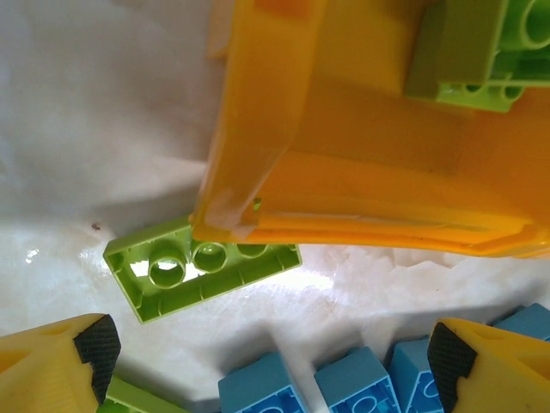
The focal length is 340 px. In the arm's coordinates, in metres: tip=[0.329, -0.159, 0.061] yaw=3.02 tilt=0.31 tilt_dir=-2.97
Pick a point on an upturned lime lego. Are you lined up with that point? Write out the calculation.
Upturned lime lego: pixel (202, 268)
Going straight down, the gripper lands at: (242, 265)
Offset right in the picture ≈ -0.015 m
Offset up in the picture ≈ 0.002 m
Picture right, in the arm's axes = (cos(yaw), sin(yaw)) = (cos(3.02), sin(3.02)) = (-0.993, 0.121)
Picture up, in the arm's axes = (-sin(yaw), cos(yaw)) = (-0.121, -0.993)
Move = offset right · picture right + offset up · picture up = -0.015 · (-0.993, 0.121) + 0.002 · (-0.121, -0.993) = (0.015, -0.004) m
Target = tip + move = (0.329, -0.159) + (0.015, -0.004) = (0.344, -0.163) m
Distance to move = √(0.015² + (-0.004)²) = 0.016 m
Lined up (within 0.02 m)? 0.016 < 0.02, so yes
